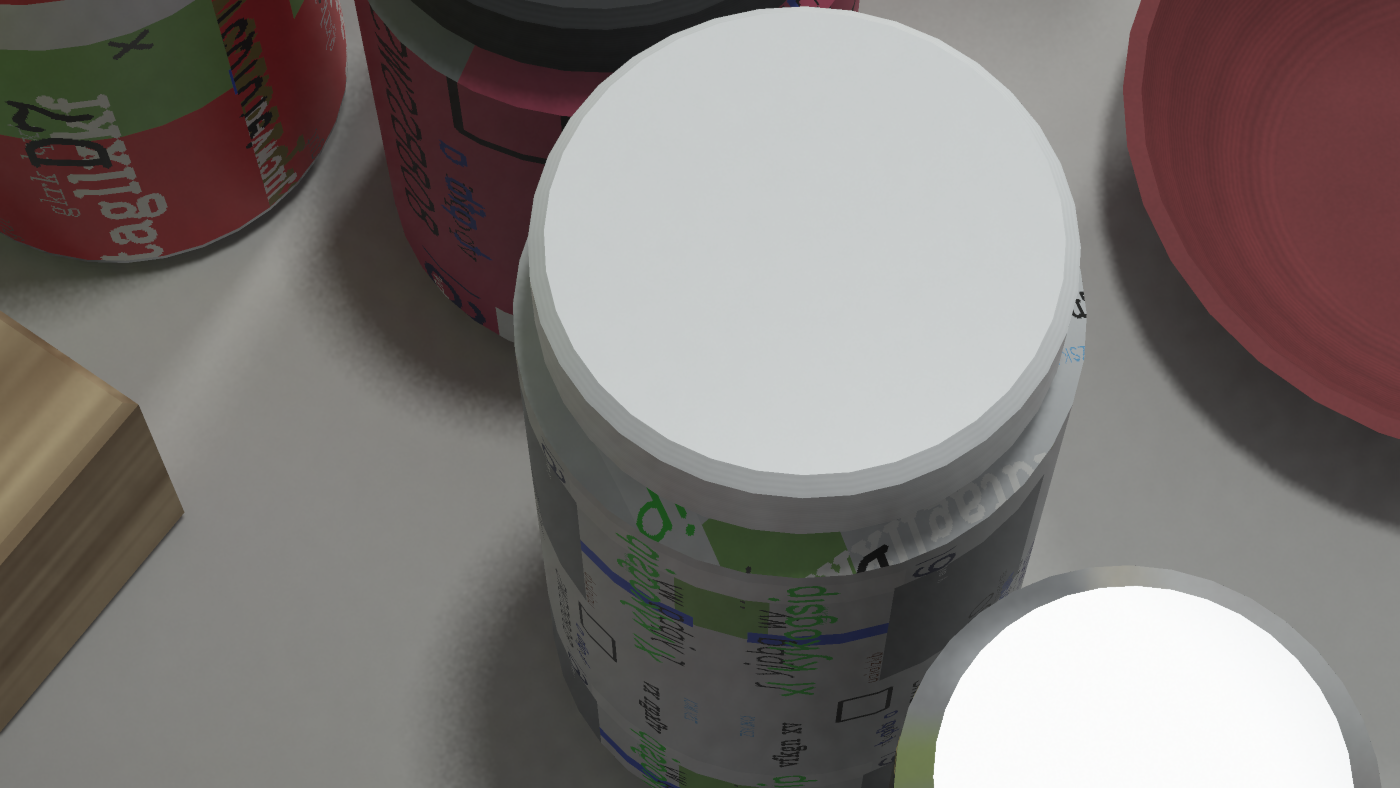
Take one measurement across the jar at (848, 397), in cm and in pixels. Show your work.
True size ≈ 6.7 cm
Edges: (521, 397), (1074, 397)
Size in the image = 1074 - 521 = 553 px
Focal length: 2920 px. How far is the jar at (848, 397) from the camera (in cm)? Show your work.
Depth = focal length × true size / size in the image = 2920 × 6.7 / 553 = 35.4 cm
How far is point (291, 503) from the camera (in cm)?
47.2
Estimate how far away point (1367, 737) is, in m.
0.319
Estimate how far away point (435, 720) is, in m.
0.457
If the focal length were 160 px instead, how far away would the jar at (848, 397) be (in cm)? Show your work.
Depth = focal length × true size / size in the image = 160 × 6.7 / 553 = 1.9 cm
